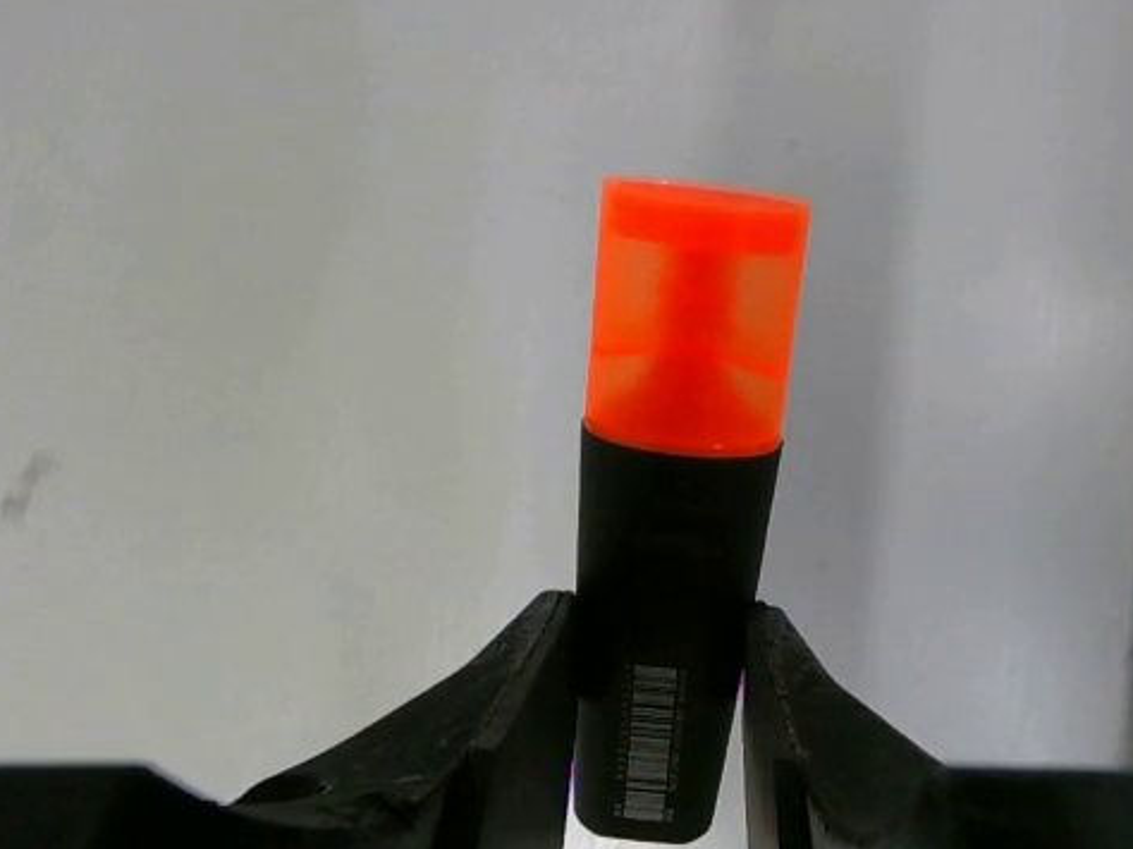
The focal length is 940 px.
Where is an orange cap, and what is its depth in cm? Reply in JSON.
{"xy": [701, 264], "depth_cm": 11.2}
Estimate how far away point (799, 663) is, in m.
0.113
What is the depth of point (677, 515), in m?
0.127
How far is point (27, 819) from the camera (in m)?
0.033
